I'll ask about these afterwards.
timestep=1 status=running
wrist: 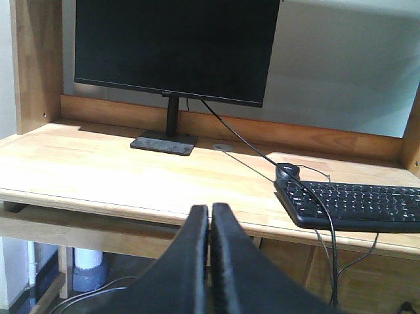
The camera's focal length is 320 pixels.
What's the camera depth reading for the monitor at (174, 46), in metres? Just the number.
0.888
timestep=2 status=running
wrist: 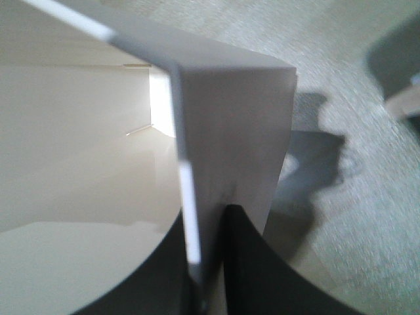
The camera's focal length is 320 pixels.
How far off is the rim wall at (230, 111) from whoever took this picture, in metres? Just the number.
0.124
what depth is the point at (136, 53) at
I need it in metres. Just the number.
0.087
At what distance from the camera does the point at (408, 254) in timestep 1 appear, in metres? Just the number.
0.609
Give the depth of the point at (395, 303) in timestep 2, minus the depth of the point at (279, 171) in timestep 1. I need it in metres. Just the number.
-0.177
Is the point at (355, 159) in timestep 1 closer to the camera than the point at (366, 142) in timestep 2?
no
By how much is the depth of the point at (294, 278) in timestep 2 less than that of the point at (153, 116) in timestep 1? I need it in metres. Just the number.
1.015
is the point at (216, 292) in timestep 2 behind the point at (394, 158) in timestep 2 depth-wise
no
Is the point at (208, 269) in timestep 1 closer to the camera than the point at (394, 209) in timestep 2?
yes
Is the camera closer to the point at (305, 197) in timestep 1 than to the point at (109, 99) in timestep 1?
yes
